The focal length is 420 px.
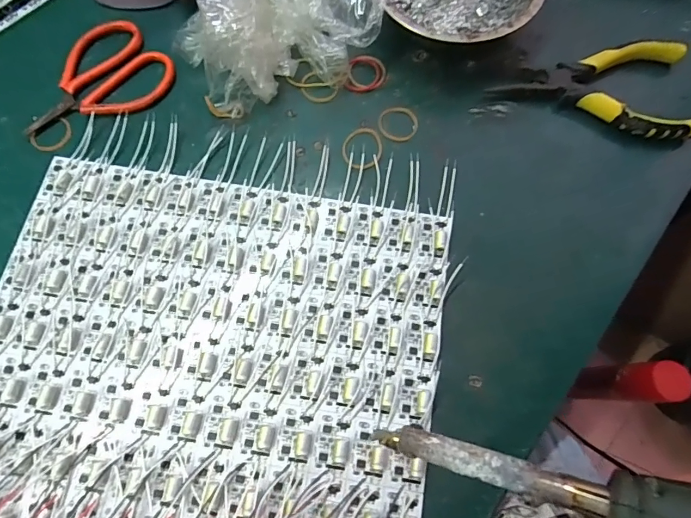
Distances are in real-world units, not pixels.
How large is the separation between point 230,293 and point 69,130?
17.8cm

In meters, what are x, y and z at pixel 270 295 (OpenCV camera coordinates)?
(-0.049, 0.024, 0.278)

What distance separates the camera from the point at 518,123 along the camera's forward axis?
12.64 inches

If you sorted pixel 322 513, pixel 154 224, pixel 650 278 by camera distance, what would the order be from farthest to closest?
1. pixel 650 278
2. pixel 154 224
3. pixel 322 513

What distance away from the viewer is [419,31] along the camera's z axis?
298 mm

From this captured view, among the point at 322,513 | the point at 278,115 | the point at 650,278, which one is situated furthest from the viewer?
the point at 650,278

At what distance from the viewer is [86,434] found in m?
0.250

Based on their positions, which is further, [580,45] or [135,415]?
[580,45]

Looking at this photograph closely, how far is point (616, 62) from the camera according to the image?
319 mm

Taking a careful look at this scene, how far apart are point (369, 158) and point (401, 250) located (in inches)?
2.77

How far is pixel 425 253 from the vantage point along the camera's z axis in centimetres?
28.9

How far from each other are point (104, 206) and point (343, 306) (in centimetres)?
18.1

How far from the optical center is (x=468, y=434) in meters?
0.255

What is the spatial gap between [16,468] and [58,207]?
16.4 centimetres

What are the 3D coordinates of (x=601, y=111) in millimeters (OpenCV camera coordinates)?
(187, -108, 310)

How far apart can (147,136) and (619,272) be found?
348 millimetres

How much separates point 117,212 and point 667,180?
1.264 feet

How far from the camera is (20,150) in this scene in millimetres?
307

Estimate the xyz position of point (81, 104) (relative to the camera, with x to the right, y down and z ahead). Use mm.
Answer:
(-192, -113, 309)

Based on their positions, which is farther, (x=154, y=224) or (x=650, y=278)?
(x=650, y=278)

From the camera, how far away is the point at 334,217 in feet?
0.968

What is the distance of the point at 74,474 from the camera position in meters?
0.244

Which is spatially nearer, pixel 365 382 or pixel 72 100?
pixel 365 382
